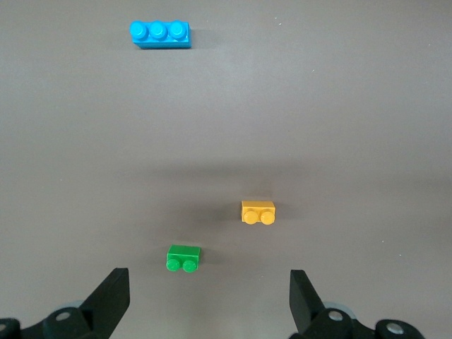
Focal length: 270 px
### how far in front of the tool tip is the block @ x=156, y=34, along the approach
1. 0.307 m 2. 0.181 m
1.

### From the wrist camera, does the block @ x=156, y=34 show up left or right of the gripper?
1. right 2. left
2.

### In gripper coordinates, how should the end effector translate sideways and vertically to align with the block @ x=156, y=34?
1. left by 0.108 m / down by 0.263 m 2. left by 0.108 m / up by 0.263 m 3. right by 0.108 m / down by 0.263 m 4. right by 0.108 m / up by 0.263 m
2.

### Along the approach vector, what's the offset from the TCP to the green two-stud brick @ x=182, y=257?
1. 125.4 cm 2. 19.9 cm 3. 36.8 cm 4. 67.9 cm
3.

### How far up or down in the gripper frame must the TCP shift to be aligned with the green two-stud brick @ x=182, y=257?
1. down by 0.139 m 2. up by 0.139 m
1.

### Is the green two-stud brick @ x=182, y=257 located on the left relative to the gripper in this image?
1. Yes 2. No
1.

